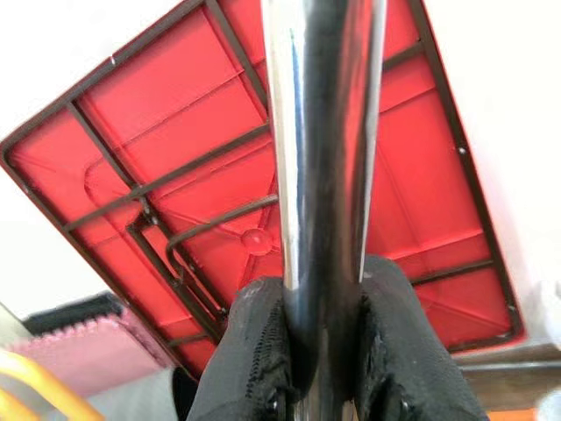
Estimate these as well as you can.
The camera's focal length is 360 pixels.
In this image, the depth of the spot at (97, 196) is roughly 76.8 cm.
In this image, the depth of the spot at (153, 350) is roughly 103.9 cm.
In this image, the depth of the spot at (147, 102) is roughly 63.3 cm.
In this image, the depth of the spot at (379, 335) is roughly 6.4 cm.
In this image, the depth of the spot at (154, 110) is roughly 63.9 cm.
